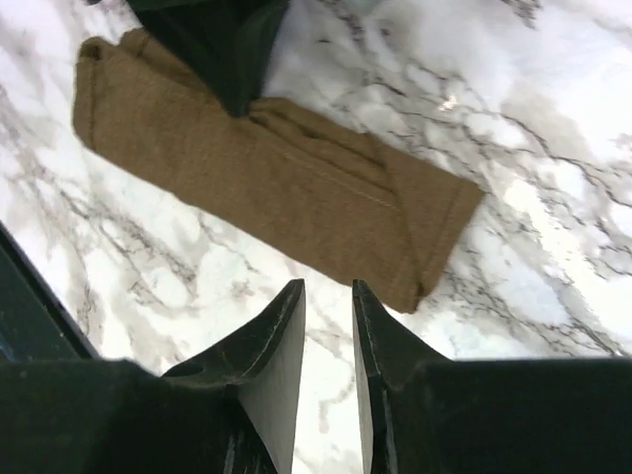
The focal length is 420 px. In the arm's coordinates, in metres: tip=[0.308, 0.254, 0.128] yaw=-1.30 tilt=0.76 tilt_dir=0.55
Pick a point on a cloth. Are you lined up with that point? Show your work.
Cloth: pixel (357, 210)
Spot straight below the gripper: (376, 245)
Gap right in the picture ~ -0.010 m
Gap up in the picture ~ 0.020 m
Picture right, in the arm's axes = (cos(yaw), sin(yaw)) = (cos(-1.30), sin(-1.30)) = (0.267, -0.964)
Picture up, in the arm's axes = (-sin(yaw), cos(yaw)) = (0.964, 0.267)
Move = gap right * picture right + gap up * picture up = -0.010 * (0.267, -0.964) + 0.020 * (0.964, 0.267) = (0.017, 0.015) m
Target = tip + move = (0.308, 0.254) + (0.017, 0.015) = (0.325, 0.269) m
Length of the move = sqrt(0.017**2 + 0.015**2) = 0.023 m
Lined up (within 0.02 m)? 0.023 >= 0.02, so no
